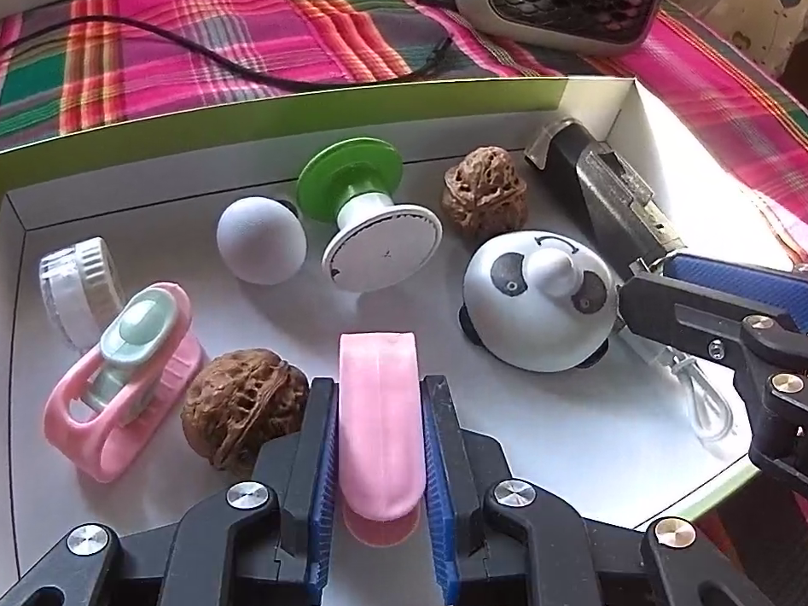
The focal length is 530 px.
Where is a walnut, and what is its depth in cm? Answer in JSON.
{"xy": [243, 422], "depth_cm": 10.2}
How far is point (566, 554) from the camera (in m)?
0.063
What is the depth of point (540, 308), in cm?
13.6
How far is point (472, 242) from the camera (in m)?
0.169
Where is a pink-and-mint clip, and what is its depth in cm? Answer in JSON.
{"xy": [125, 386], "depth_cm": 10.5}
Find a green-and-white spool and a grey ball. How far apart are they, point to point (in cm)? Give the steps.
Green-and-white spool: at (368, 224), depth ≈ 12.8 cm
Grey ball: at (260, 241), depth ≈ 13.7 cm
Gap in the image plane ≈ 2.9 cm
Depth gap = 13.7 - 12.8 = 0.9 cm
Total distance = sqrt(gap in the image plane^2 + depth gap^2) = sqrt(2.9^2 + 0.9^2) = 3.0 cm
